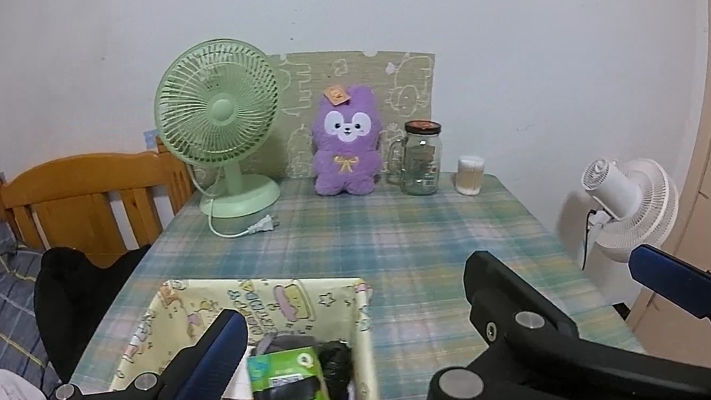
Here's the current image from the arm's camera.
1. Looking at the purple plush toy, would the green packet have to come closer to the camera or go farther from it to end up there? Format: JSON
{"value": "farther"}
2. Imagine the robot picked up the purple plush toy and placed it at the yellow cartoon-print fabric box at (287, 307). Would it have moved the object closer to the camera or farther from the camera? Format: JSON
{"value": "closer"}
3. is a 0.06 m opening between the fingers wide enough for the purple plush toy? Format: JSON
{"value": false}
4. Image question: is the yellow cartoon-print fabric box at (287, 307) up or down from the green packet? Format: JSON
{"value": "up"}
